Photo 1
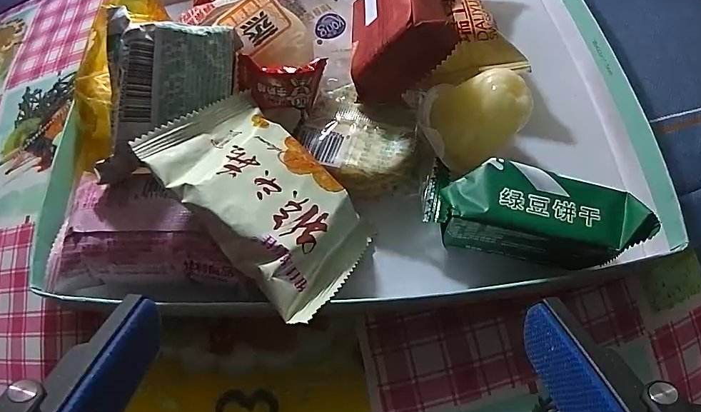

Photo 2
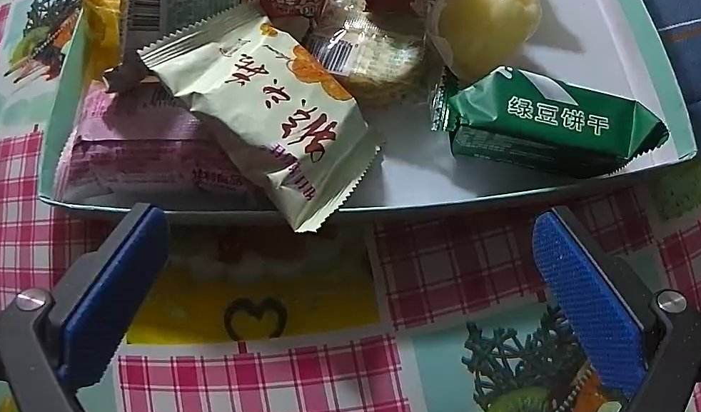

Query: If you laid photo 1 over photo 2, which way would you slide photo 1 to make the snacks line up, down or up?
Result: up
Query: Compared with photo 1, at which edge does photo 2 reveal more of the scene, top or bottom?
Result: bottom
